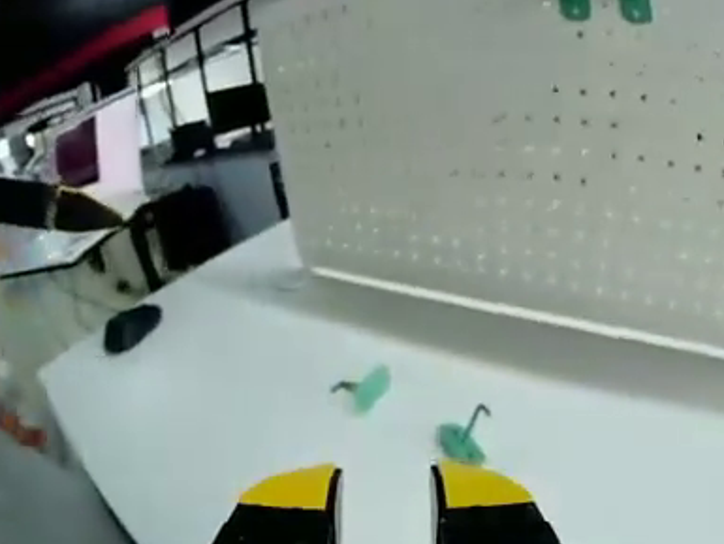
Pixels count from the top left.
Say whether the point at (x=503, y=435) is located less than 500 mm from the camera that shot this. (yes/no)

Yes

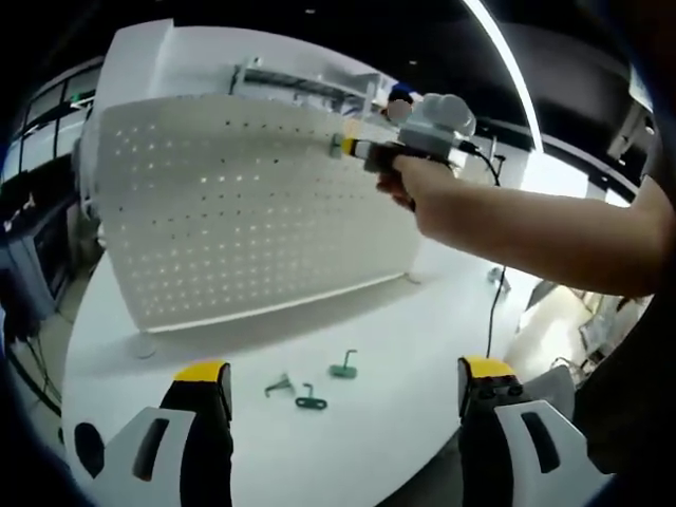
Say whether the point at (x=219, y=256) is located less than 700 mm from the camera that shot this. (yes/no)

Yes

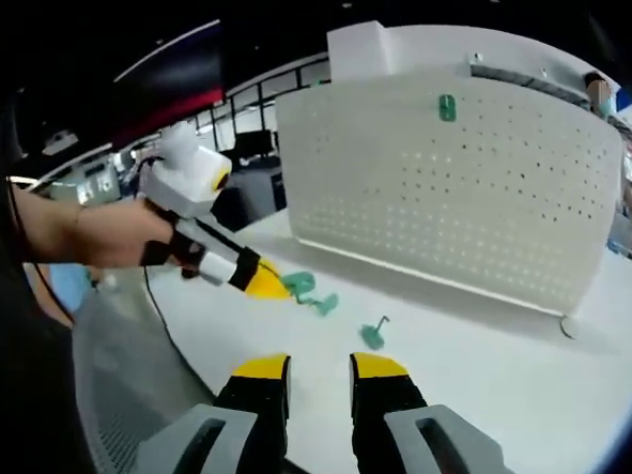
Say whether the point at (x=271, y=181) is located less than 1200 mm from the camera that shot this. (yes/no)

No

